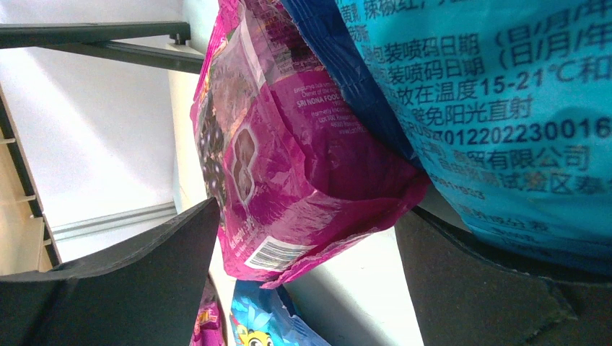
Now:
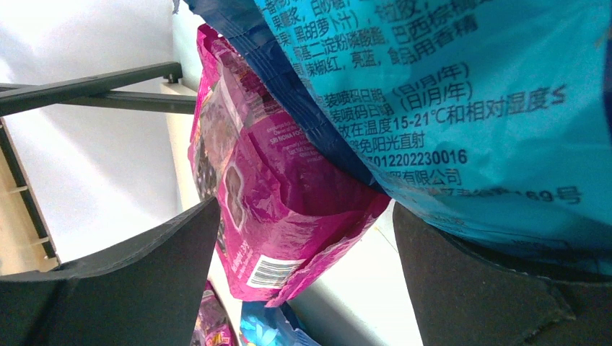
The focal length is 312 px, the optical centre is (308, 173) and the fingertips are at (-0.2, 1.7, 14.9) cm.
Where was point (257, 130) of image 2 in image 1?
[281, 89]
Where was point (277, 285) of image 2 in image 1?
[278, 268]
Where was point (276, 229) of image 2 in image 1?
[292, 210]
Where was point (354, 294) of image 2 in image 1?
[360, 283]
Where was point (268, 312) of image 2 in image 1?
[263, 294]
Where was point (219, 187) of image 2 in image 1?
[225, 152]
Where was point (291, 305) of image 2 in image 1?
[287, 288]
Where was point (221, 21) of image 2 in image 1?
out of view
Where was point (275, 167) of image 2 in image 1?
[300, 136]
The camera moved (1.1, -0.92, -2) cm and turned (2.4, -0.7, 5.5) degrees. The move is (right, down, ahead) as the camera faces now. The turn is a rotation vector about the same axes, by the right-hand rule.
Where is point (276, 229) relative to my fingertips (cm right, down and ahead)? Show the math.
Match in image 1: (292, 210)
Lens distortion: small
Without the rotation = (292, 210) rotated by (-2.4, 0.7, -5.5) degrees = (300, 224)
Shift in x = 300 - 276 = 24 px
Pixels from centre = 300 - 308 = -8 px
Depth = (focal length * move right - pixels from centre * move ahead) / shift = (312 * 1.1 - (-8) * (-2)) / 24 = (343.2 - 16) / 24 = 327.2 / 24 = 13.6 cm
Right of the camera = (x - centre x) * depth / focal length = (276 - 308) * 13.6 / 312 = -1.4 cm
Down from the camera = (y - centre y) * depth / focal length = (229 - 173) * 13.6 / 312 = 2.4 cm
Offset = (right, down, depth) - fingertips = (-1.4, 2.4, 13.6) - (-0.2, 1.7, 14.9) = (-1.2, 0.7, -1.3) cm
Would the fingertips close on that exact spot? yes
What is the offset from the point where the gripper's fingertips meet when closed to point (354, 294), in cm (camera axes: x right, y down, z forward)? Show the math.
Match in image 1: (360, 283)
Lens distortion: small
Without the rotation = (360, 283) rotated by (-2.4, 0.7, -5.5) degrees = (376, 292)
Shift in x = 376 - 354 = 22 px
Pixels from centre = 376 - 308 = 68 px
Depth = (focal length * move right - pixels from centre * move ahead) / shift = (312 * 1.1 - 68 * (-2)) / 22 = (343.2 - (-136)) / 22 = 479.2 / 22 = 21.8 cm
Right of the camera = (x - centre x) * depth / focal length = (354 - 308) * 21.8 / 312 = 3.2 cm
Down from the camera = (y - centre y) * depth / focal length = (294 - 173) * 21.8 / 312 = 8.5 cm
Offset = (right, down, depth) - fingertips = (3.2, 8.5, 21.8) - (-0.2, 1.7, 14.9) = (3.4, 6.8, 6.9) cm
Would the fingertips close on that exact spot? no
